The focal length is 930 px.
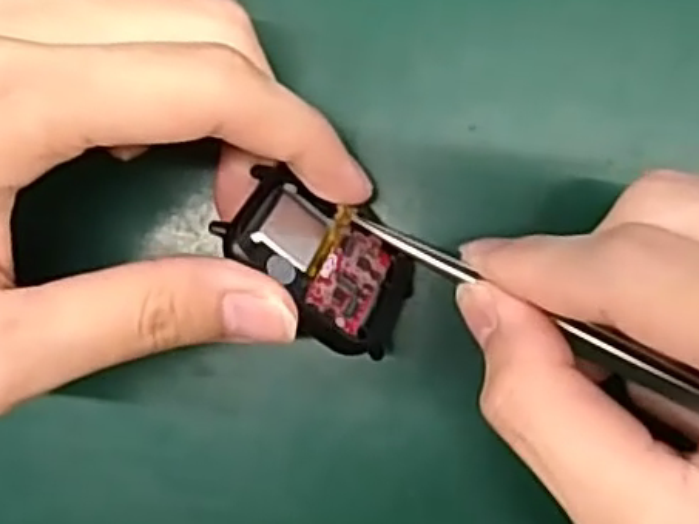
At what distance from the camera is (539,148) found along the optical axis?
23.4 centimetres

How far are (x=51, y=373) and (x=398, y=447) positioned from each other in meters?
0.091

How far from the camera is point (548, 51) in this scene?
0.234 meters

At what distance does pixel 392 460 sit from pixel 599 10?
124 millimetres

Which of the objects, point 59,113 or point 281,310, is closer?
point 59,113

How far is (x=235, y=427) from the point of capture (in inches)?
9.47

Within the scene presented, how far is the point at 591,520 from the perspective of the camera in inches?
7.16

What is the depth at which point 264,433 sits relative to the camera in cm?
24.0

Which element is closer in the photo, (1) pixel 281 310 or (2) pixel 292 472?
(1) pixel 281 310

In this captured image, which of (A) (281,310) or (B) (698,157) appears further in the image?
(B) (698,157)

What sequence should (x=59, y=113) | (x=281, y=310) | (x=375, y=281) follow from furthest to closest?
1. (x=375, y=281)
2. (x=281, y=310)
3. (x=59, y=113)

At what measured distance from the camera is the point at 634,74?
0.231 meters

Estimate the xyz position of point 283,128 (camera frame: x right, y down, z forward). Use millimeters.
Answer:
(-14, -29, 200)

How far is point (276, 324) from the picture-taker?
0.659 ft

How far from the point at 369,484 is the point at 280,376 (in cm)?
3.6

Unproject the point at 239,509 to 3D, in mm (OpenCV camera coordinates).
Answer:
(-29, 64, 241)

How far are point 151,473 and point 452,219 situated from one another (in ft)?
0.336

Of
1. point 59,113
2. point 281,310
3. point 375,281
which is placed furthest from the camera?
point 375,281

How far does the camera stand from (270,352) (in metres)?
0.240

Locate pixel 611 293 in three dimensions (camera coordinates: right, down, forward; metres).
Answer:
(0.050, 0.006, 0.177)

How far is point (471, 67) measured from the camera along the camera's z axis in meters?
0.236

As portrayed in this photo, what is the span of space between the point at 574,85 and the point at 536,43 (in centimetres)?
1.4

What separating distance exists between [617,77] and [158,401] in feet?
0.468
